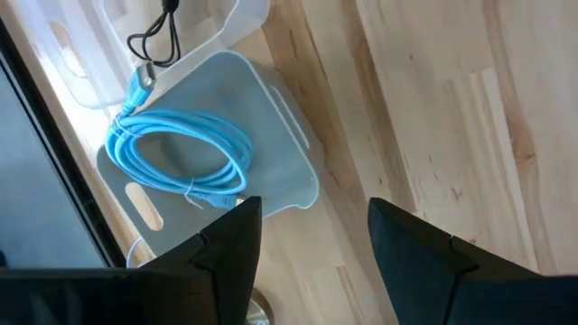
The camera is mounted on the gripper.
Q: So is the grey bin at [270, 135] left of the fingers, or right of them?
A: left
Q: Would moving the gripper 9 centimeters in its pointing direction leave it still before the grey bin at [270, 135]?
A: yes
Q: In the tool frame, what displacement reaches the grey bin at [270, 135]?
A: left 3.3 centimeters / down 2.1 centimeters / forward 20.3 centimeters
